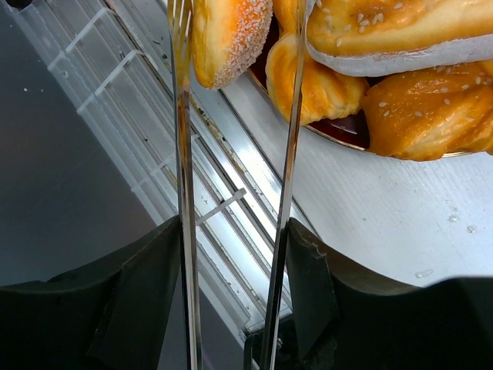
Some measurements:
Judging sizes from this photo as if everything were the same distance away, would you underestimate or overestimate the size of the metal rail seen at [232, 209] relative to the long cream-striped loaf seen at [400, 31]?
underestimate
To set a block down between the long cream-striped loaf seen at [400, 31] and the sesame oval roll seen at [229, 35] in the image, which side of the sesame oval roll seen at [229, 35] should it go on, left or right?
right
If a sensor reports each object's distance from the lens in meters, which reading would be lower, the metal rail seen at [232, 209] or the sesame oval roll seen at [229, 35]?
the sesame oval roll
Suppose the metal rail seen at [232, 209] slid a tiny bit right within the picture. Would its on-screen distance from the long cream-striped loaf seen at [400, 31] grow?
no
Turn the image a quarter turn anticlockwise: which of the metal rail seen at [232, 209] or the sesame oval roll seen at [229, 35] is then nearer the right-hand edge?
the metal rail
